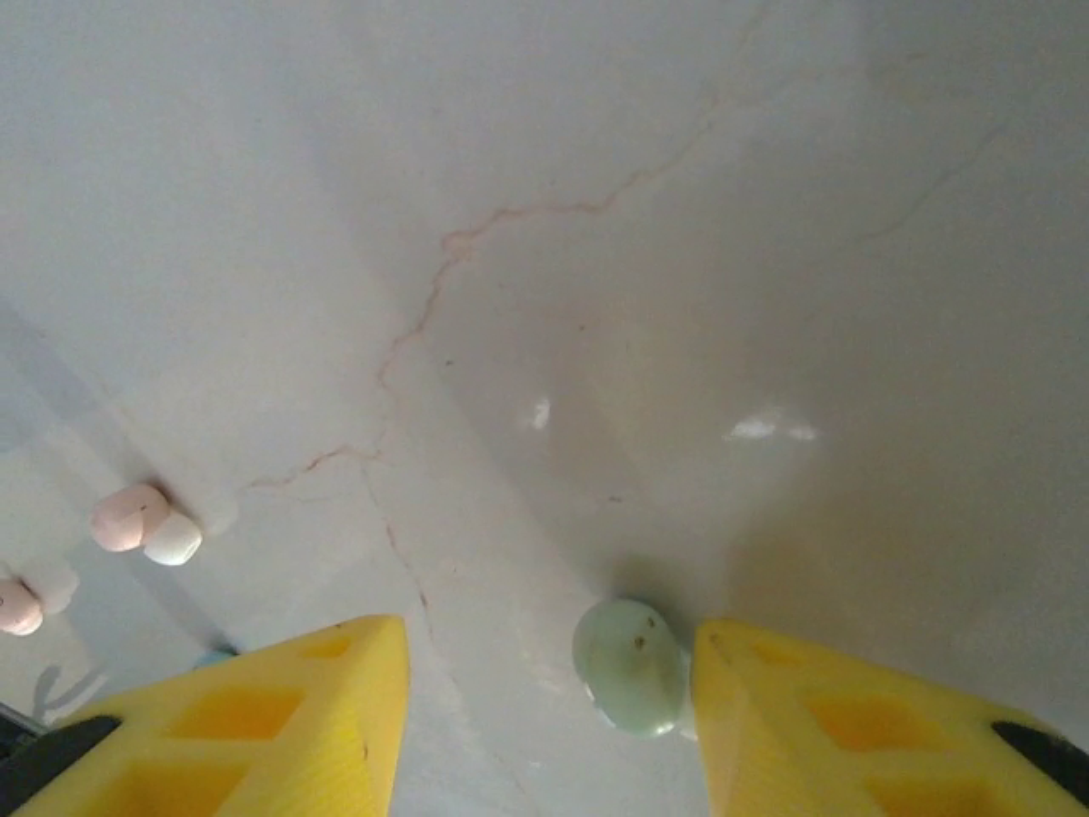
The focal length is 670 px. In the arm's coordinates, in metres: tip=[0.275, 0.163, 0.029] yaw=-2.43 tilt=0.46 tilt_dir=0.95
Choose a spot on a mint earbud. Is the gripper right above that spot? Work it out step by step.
Mint earbud: at (633, 666)
Going straight down, the gripper lands at: (587, 584)
Error right in the picture ≈ 0.011 m
Error up in the picture ≈ -0.004 m
Picture right, in the arm's axes = (cos(yaw), sin(yaw)) = (cos(-2.43), sin(-2.43)) = (-0.757, -0.653)
Picture up, in the arm's axes = (-sin(yaw), cos(yaw)) = (0.653, -0.757)
Move = error right · picture right + error up · picture up = 0.011 · (-0.757, -0.653) + (-0.004) · (0.653, -0.757) = (-0.011, -0.004) m
Goal = tip + move = (0.275, 0.163) + (-0.011, -0.004) = (0.264, 0.159) m
Length of the move = √((-0.011)² + (-0.004)²) = 0.012 m
Lined up (within 0.02 m)? 0.012 < 0.02, so yes
